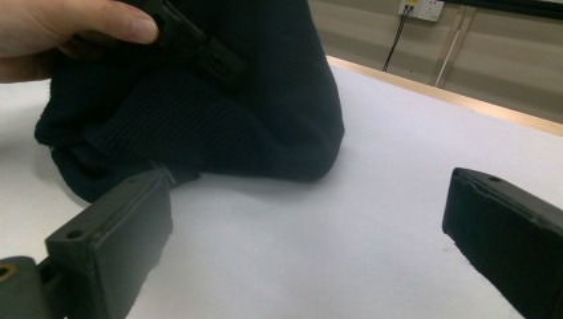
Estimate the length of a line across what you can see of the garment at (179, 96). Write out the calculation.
Actual size ≈ 20.2 cm
Edges: (45, 109), (334, 82)
Size in pixels = √((334 − 45)² + (109 − 82)²) = 290 px
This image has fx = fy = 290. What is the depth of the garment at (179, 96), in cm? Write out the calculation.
Distance from the camera = focal length × actual size ÷ size in pixels = 290 × 20.2 ÷ 290 = 20.2 cm
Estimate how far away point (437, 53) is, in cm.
130.6
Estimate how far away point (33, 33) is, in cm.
16.4
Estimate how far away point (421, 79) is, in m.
1.395
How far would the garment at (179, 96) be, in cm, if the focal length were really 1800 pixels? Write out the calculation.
Distance from the camera = focal length × actual size ÷ size in pixels = 1800 × 20.2 ÷ 290 = 125.4 cm
